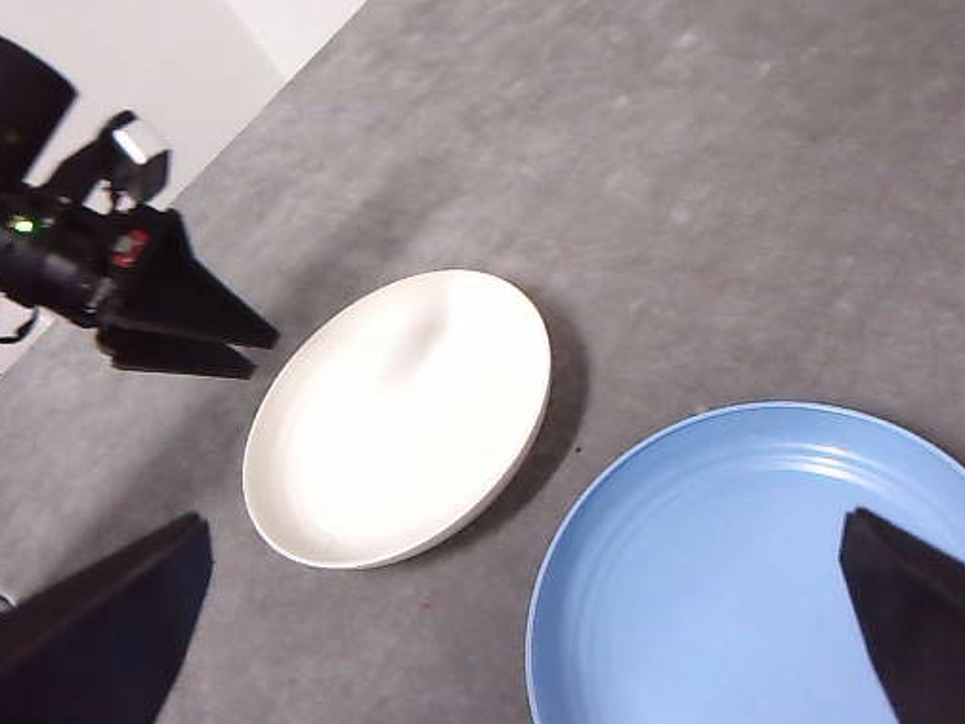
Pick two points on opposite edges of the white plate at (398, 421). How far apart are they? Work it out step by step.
Actual size ~ 19.4 cm
Opposite edges: (274, 544), (524, 295)
Size in pixels = sqrt((524 - 274)**2 + (544 - 295)**2) = 353 px
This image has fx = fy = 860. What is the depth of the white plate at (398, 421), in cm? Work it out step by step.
Distance = focal length * actual size / size in pixels = 860 * 19.4 / 353 = 47.3 cm
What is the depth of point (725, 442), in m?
0.398
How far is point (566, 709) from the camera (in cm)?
35.7
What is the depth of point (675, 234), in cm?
51.4
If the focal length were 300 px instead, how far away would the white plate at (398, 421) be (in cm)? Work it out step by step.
Distance = focal length * actual size / size in pixels = 300 * 19.4 / 353 = 16.5 cm
